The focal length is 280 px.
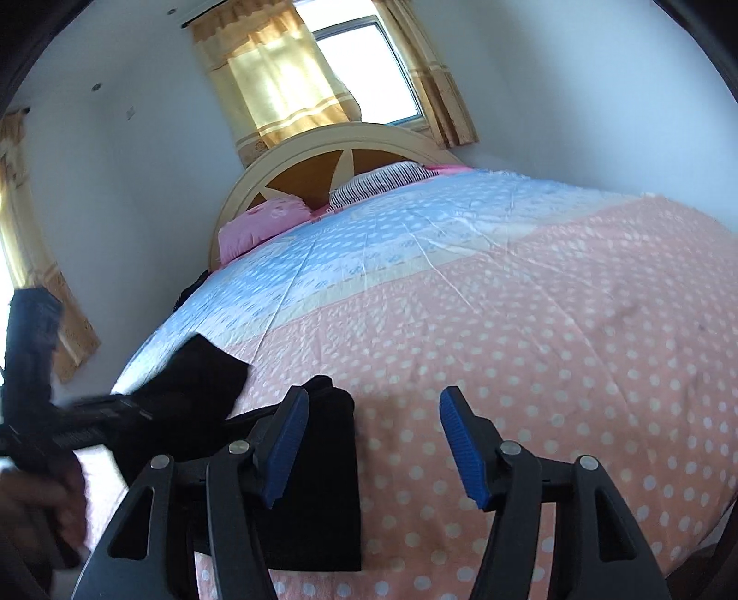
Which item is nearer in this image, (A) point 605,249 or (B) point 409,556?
(B) point 409,556

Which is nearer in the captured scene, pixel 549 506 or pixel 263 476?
pixel 263 476

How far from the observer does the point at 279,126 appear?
1497mm

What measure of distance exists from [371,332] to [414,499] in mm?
211

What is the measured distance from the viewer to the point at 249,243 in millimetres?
1405

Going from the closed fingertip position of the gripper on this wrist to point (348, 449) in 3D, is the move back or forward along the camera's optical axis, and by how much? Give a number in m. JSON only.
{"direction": "forward", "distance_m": 0.059}

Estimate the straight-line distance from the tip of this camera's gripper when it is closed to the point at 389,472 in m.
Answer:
0.09

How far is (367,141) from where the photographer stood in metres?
1.57

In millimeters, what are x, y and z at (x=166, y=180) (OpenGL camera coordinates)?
(-1574, 1045, -1557)

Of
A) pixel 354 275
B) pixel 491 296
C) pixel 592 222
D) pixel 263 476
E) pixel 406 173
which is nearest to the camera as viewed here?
pixel 263 476

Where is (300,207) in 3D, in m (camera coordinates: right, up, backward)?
(-0.400, 0.603, -1.449)

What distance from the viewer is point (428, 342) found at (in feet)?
0.91

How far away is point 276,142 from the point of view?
1.55 metres

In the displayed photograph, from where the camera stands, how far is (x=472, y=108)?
4.789 feet

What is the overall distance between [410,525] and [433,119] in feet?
6.48

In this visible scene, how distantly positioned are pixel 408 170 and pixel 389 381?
145.3 centimetres

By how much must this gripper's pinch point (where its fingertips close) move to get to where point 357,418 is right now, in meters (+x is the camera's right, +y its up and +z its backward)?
(-0.014, -0.050, -0.102)

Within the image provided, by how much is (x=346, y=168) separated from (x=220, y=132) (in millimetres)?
979

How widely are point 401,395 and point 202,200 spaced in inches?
84.45

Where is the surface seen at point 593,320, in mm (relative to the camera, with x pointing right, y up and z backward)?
(197, -2, -197)

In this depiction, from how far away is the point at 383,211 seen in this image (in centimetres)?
95.9

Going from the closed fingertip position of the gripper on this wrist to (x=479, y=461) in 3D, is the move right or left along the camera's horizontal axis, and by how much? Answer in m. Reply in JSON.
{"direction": "right", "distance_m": 0.029}

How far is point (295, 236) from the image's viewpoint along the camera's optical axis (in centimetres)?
119.3

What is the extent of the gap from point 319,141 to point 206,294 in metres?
1.21

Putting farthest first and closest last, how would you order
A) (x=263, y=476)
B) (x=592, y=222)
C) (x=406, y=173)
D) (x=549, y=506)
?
(x=406, y=173) → (x=592, y=222) → (x=549, y=506) → (x=263, y=476)

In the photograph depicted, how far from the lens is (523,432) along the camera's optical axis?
0.16 m

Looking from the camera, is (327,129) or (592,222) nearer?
(592,222)
